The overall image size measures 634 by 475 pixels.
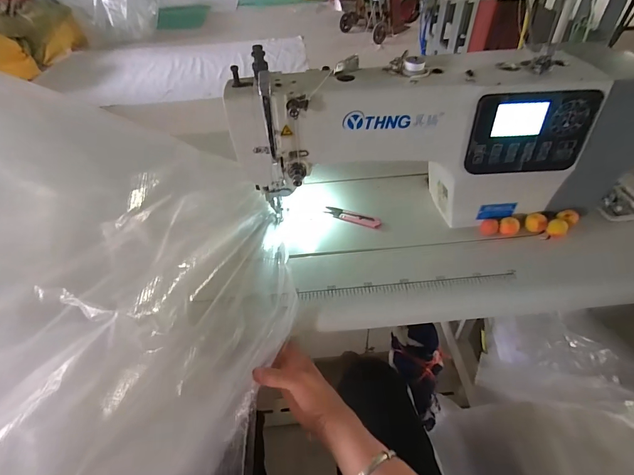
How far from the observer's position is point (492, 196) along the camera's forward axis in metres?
0.523

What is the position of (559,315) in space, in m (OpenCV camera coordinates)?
(0.687, 0.222, 1.011)

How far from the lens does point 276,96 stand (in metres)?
0.417

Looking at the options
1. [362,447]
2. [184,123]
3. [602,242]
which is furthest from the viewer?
[184,123]

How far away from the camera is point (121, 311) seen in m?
0.412

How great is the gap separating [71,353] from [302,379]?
0.260m

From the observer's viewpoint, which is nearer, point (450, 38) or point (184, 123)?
point (184, 123)

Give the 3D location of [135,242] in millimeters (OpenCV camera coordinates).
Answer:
(-240, 6, 470)

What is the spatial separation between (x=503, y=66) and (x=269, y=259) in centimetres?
39.8

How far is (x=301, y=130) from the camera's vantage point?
0.441 meters

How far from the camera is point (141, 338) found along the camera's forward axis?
1.372ft

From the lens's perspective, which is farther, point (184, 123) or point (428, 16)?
point (428, 16)

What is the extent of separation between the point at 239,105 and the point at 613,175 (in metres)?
0.530

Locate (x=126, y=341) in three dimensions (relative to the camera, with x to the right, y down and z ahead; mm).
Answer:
(-221, 121, 411)

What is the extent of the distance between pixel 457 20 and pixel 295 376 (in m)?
1.732

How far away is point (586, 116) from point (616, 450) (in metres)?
0.549

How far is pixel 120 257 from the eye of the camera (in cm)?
45.7

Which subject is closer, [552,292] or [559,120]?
[559,120]

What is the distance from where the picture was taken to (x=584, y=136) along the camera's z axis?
17.44 inches

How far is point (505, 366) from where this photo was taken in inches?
39.62

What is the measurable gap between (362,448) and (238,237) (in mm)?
325

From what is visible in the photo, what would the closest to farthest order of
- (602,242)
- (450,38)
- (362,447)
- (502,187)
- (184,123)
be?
(362,447) → (502,187) → (602,242) → (184,123) → (450,38)

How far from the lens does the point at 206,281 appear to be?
19.36 inches
